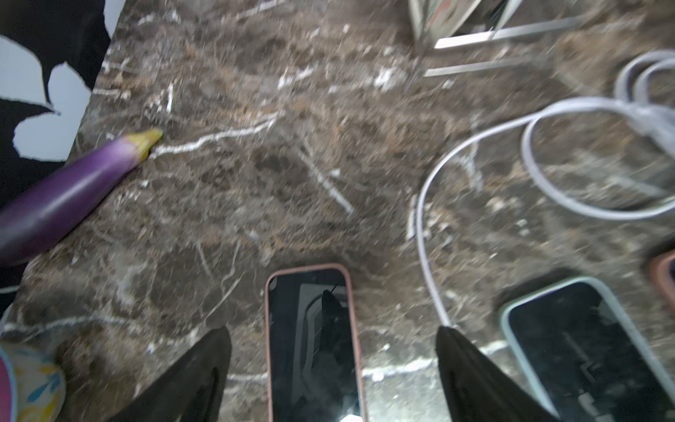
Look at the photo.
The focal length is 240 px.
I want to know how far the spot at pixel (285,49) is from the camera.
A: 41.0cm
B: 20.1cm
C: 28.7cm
C
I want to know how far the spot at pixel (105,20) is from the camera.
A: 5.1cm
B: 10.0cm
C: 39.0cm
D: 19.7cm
C
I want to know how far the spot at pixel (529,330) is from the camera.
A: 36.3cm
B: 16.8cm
B
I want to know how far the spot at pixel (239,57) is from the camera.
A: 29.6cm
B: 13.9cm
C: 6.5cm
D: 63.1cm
A
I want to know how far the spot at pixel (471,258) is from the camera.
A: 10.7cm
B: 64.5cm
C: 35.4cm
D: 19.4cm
D
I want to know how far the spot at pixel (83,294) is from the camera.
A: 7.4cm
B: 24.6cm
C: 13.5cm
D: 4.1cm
B
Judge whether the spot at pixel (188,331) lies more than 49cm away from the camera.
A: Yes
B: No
B
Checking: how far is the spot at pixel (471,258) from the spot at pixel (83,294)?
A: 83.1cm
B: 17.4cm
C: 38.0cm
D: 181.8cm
C
